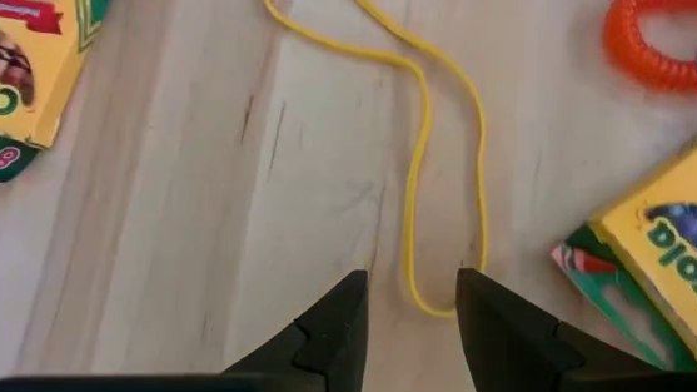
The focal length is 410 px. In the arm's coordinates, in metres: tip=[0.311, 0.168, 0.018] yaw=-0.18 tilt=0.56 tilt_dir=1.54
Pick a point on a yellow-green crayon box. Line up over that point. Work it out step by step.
Yellow-green crayon box: pixel (40, 31)
Spot straight below the gripper: (421, 296)
Error right in the picture ~ -0.135 m
Error up in the picture ~ 0.092 m
Picture right, in the arm's axes = (cos(yaw), sin(yaw)) = (cos(-0.18), sin(-0.18)) = (0.984, -0.179)
Picture up, in the arm's axes = (-sin(yaw), cos(yaw)) = (0.179, 0.984)
Move = error right * picture right + error up * picture up = -0.135 * (0.984, -0.179) + 0.092 * (0.179, 0.984) = (-0.116, 0.115) m
Target = tip + move = (0.311, 0.168) + (-0.116, 0.115) = (0.195, 0.283) m
Distance to move = sqrt((-0.116)**2 + 0.115**2) = 0.163 m
Lined up before moving (within 0.02 m)? 0.163 >= 0.02, so no
